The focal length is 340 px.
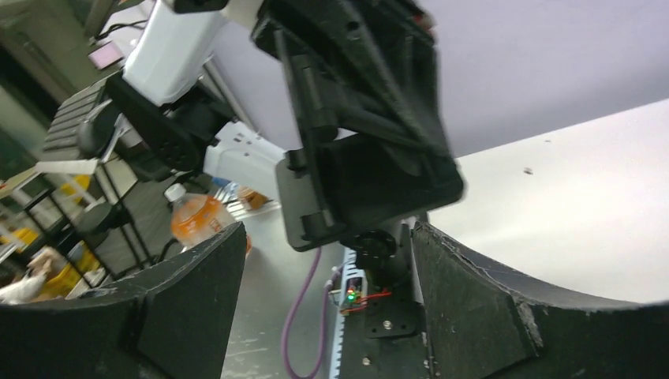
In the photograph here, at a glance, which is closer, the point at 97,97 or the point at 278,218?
the point at 97,97

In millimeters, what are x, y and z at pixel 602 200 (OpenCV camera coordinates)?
(366, 14, 459)

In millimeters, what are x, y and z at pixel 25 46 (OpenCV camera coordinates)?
(-3818, -1785, 4213)

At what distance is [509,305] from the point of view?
0.07 meters

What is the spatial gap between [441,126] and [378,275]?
12.20 inches

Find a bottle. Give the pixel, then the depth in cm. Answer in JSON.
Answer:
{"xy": [202, 222], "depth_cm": 61.9}

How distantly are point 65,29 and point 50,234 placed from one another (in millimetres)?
3386

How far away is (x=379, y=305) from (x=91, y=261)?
2886 mm

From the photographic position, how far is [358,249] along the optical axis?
1.409ft

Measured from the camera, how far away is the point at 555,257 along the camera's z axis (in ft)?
1.40

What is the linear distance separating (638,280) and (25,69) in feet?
19.60

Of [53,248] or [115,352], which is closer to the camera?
[115,352]

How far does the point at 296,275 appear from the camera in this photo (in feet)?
1.99

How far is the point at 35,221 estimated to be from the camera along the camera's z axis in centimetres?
216.8

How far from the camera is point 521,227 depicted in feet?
1.58

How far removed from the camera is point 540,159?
0.57m

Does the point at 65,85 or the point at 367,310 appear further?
the point at 65,85

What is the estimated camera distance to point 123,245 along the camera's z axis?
110.12 inches
